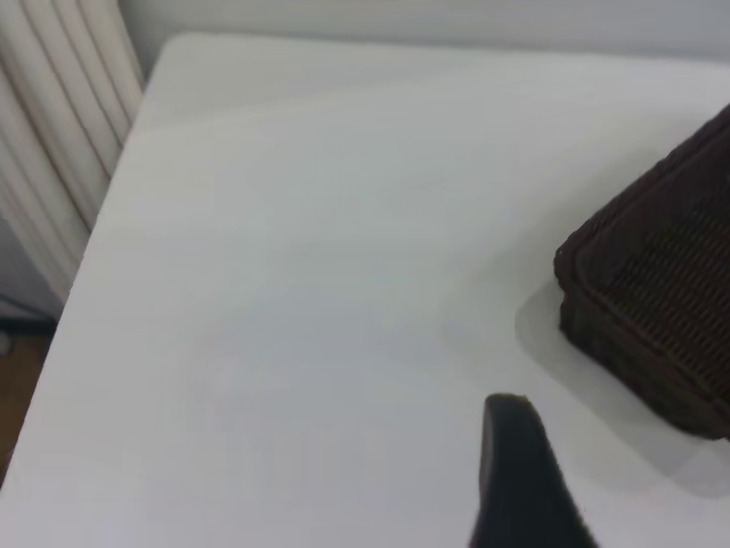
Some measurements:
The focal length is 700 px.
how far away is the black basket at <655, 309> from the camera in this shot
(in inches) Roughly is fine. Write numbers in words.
twenty-two inches
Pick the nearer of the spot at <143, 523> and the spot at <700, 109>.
the spot at <143, 523>
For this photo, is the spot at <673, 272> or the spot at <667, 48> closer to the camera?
the spot at <673, 272>
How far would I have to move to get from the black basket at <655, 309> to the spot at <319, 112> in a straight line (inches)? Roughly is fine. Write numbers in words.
fourteen inches
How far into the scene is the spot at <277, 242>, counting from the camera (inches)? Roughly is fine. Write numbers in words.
twenty-four inches
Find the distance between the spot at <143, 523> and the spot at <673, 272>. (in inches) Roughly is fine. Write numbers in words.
seventeen inches
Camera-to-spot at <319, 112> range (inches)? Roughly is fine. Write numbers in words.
twenty-seven inches
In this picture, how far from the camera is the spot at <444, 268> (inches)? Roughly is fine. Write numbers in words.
twenty-three inches
